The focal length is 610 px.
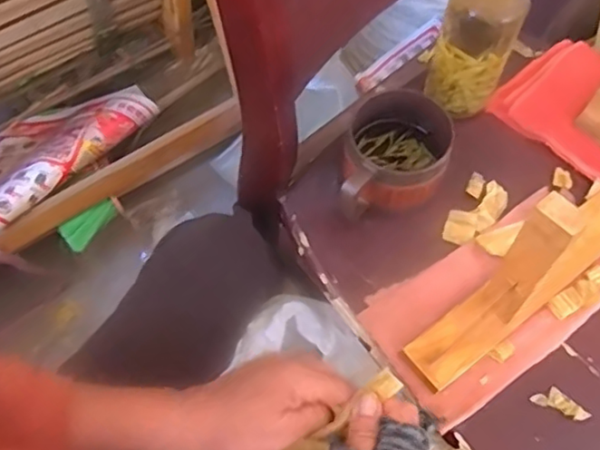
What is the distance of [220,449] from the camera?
0.368 m

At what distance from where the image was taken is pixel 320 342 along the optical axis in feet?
1.988

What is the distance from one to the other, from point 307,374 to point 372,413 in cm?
4.8

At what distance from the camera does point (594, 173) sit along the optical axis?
0.609m

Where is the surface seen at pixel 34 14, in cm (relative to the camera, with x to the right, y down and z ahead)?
(-32.9, -25.9, 75.7)

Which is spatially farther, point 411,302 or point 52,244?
point 52,244

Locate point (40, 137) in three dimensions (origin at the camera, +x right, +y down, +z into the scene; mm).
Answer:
(-424, -142, 989)

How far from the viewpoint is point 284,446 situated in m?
0.383

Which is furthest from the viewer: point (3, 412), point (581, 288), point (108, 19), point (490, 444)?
point (108, 19)

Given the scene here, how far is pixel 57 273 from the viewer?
0.996 metres

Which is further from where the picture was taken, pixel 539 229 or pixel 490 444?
pixel 490 444

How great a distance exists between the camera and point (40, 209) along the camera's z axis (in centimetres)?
85.8

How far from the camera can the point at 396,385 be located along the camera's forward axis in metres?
0.385

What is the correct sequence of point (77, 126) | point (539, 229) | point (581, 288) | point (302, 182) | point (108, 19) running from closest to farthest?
point (539, 229) < point (581, 288) < point (302, 182) < point (108, 19) < point (77, 126)

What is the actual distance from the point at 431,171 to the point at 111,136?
590mm

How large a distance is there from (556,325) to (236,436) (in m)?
0.312

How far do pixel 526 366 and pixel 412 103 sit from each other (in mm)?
253

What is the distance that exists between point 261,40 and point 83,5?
464mm

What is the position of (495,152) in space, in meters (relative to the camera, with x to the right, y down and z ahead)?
(0.198, -0.072, 0.622)

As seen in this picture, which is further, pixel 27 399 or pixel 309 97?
pixel 309 97

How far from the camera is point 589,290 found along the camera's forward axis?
0.546 m

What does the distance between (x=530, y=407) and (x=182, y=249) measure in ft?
1.085

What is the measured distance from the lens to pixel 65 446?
348 mm
